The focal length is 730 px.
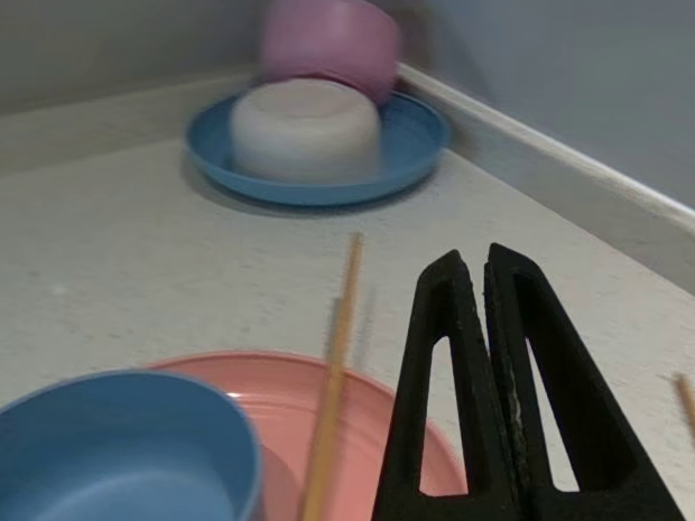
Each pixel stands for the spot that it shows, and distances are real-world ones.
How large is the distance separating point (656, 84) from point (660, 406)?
19.7cm

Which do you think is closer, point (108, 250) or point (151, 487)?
point (151, 487)

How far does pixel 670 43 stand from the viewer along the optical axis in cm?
40.7

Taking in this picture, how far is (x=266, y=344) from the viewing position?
395 millimetres

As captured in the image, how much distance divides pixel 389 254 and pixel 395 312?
0.199ft

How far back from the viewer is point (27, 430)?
0.896 ft

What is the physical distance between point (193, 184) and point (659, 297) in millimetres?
335

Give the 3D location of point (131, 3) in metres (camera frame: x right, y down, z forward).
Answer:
(-0.165, -0.197, 0.595)

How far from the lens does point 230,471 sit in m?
0.288

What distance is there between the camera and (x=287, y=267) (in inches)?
17.96

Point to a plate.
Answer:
[377, 424]

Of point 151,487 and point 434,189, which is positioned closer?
point 151,487

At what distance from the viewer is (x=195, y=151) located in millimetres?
541

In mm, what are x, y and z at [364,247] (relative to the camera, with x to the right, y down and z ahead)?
(11, -8, 475)

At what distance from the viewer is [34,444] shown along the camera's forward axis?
0.275 m

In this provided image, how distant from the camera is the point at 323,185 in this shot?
19.32 inches

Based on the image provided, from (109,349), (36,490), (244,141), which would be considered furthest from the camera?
(244,141)

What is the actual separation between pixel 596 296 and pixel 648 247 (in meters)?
0.054
